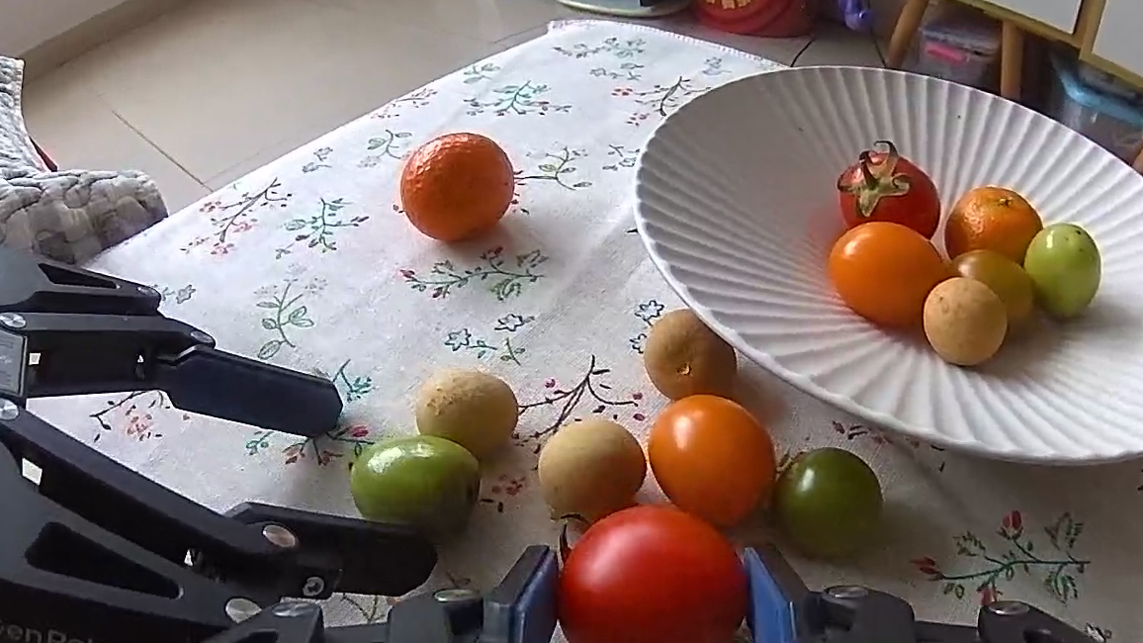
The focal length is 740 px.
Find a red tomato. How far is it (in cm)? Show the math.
Location: (653, 596)
Opposite edges: (568, 559), (733, 634)
Span in pixels = √((733 − 568)² + (634 − 559)²) = 181 px
Real span ≈ 3.3 cm
Depth = focal length × real span ÷ span in pixels = 740 × 3.3 ÷ 181 = 13.5 cm
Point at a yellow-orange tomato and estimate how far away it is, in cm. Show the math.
Location: (713, 458)
Opposite edges: (664, 410), (759, 504)
Span in pixels = √((759 − 664)² + (504 − 410)²) = 134 px
Real span ≈ 3.3 cm
Depth = focal length × real span ÷ span in pixels = 740 × 3.3 ÷ 134 = 18.2 cm
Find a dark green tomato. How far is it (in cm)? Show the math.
Location: (829, 494)
Opposite edges: (828, 448), (828, 558)
Span in pixels = 558 − 448 = 110 px
Real span ≈ 2.7 cm
Depth = focal length × real span ÷ span in pixels = 740 × 2.7 ÷ 110 = 18.2 cm
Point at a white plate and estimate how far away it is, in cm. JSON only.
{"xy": [735, 185], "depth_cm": 24.5}
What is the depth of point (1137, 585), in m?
0.17
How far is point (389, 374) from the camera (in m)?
0.22
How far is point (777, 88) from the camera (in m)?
0.27
